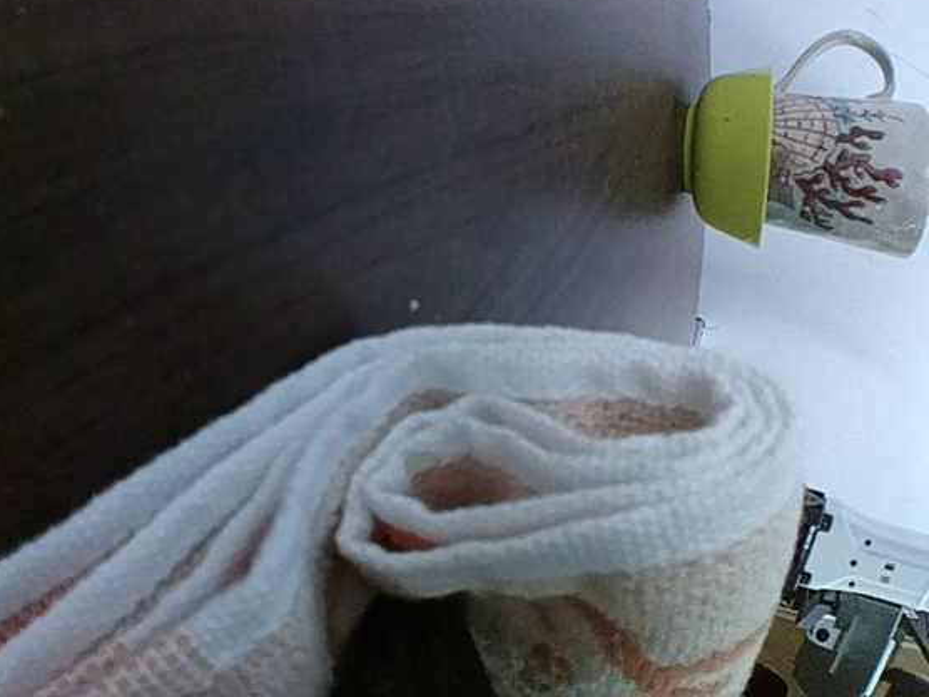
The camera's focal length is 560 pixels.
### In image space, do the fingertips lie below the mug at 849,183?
Yes.

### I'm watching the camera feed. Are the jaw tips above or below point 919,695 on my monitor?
Above.

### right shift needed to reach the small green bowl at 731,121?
Yes.

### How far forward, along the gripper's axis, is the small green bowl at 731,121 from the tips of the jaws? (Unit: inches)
8.5

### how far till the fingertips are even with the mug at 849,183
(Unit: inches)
6.9

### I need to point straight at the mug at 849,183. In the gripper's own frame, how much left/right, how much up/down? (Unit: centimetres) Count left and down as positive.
[-23.0, -5.5]

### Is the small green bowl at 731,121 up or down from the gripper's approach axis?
up

